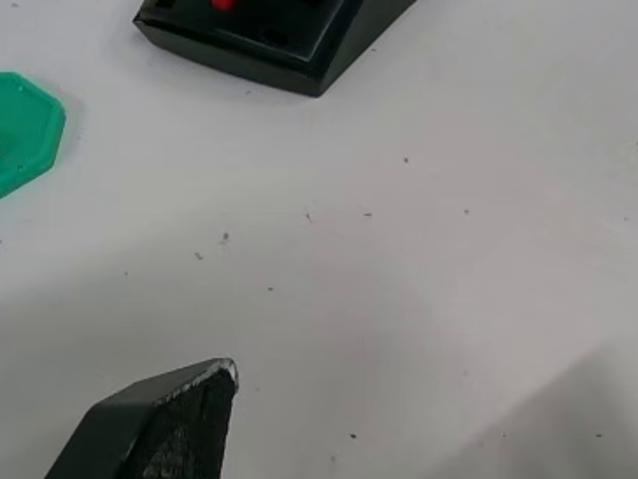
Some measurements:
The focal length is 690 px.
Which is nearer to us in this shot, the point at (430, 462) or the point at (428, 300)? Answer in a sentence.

The point at (430, 462) is closest.

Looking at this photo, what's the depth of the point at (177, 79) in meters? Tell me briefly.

0.184 metres or so.

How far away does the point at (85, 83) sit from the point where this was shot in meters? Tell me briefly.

Looks like 0.186 metres.

